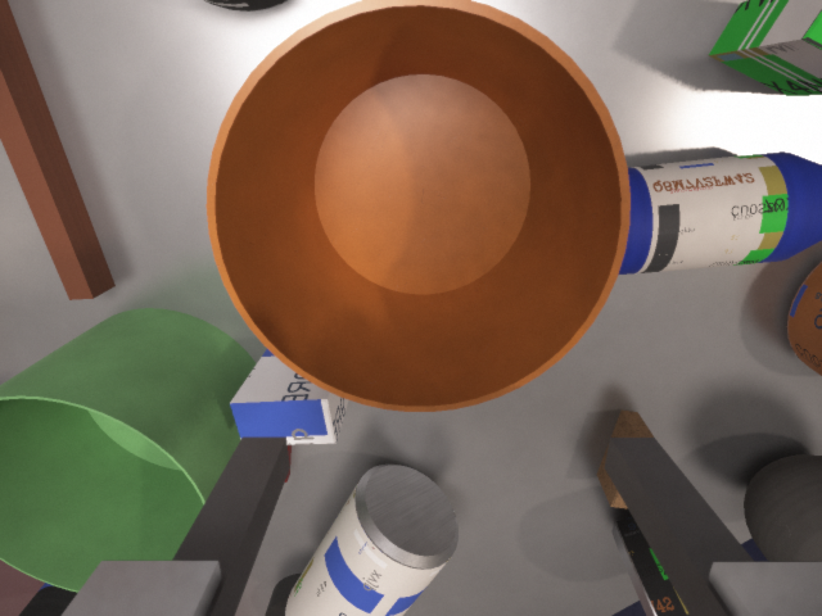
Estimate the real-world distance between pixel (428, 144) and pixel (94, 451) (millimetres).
268 mm
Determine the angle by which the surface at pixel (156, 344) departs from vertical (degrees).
1 degree
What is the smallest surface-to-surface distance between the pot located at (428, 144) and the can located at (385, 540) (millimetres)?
99 mm
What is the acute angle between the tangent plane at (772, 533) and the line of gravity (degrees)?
13 degrees
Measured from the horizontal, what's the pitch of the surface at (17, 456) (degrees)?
90 degrees
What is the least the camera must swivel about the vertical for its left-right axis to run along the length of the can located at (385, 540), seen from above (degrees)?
63 degrees
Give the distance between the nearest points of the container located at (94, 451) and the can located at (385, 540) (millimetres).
58 mm
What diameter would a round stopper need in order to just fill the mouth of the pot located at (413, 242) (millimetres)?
122 mm
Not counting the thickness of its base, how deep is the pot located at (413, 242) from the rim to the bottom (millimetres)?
78 mm
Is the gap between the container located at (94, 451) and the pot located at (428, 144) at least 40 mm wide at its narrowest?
yes
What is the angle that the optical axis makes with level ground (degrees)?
65 degrees
